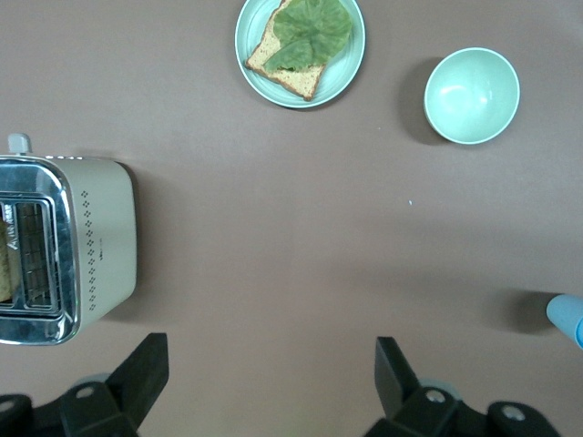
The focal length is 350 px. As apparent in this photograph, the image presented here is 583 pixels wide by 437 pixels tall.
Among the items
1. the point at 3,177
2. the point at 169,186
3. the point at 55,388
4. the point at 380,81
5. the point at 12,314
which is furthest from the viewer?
the point at 55,388

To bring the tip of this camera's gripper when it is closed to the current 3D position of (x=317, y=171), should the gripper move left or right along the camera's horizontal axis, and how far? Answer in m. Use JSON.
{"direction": "right", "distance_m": 0.049}

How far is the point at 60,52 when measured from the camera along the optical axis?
22.79 inches

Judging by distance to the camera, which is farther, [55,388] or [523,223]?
[55,388]

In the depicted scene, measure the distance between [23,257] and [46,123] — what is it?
0.894 ft

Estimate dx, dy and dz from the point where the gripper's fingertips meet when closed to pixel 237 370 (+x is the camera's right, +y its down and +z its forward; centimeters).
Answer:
(-9.5, 21.1, 48.7)

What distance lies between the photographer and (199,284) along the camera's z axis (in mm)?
630

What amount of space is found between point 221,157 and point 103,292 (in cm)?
27.7

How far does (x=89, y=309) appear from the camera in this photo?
1.602 ft

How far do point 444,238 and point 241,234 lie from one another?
0.345 metres

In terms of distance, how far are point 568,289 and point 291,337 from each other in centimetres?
48.4

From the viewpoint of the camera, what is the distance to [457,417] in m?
0.098

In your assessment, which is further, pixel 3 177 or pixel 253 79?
pixel 253 79

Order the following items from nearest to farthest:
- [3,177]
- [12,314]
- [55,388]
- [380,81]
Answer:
[3,177] < [12,314] < [380,81] < [55,388]

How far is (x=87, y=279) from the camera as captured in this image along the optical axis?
0.476 m

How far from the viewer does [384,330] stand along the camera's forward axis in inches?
24.57

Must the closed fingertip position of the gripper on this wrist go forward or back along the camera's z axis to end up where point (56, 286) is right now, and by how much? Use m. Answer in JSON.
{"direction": "forward", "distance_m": 0.290}

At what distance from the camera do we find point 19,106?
1.956 ft

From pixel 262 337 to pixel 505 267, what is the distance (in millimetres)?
438

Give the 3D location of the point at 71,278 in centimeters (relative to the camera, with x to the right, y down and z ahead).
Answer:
(-28.7, 7.2, 45.1)

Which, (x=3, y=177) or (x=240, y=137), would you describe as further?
(x=240, y=137)

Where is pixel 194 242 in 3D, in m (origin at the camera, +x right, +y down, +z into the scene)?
(-0.175, 0.035, 0.618)

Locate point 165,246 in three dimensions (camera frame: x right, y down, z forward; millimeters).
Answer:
(-228, 42, 622)

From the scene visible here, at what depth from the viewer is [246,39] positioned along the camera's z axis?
0.548 metres

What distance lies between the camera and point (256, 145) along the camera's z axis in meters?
0.587

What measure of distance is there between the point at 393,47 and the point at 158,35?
377 millimetres

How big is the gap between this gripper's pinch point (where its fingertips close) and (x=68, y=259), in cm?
39.5
